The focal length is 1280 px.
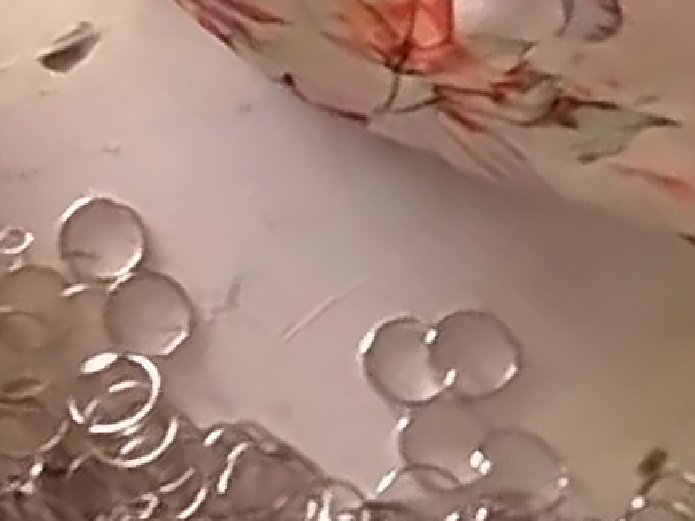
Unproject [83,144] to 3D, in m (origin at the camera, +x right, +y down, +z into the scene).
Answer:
(-0.075, -0.033, 0.360)

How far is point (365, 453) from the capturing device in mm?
347

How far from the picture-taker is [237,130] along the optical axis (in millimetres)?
370

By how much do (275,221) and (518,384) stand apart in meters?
0.078

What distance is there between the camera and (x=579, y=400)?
0.358 meters

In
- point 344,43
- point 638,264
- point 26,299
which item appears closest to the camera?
point 344,43

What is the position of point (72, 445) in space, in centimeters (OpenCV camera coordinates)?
(-7.0, 4.8, 32.4)

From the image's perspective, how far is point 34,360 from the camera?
0.336m

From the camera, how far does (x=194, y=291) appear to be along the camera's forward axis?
1.155 ft

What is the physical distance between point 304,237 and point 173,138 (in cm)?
4.7

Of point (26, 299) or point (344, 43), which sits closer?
point (344, 43)

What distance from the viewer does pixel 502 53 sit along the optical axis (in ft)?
0.821

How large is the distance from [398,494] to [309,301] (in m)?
0.057

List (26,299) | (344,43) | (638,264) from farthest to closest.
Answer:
(638,264) > (26,299) > (344,43)

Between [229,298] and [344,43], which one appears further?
[229,298]

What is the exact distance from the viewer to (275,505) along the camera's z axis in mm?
336

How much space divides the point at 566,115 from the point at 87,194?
0.147 metres

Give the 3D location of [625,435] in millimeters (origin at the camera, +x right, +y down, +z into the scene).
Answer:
(71, 46, 359)

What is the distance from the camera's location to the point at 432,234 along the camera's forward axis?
1.213ft

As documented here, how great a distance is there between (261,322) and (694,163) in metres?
0.130

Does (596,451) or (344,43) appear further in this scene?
(596,451)

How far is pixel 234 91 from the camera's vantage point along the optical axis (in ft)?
1.221

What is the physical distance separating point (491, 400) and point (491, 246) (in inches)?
1.75
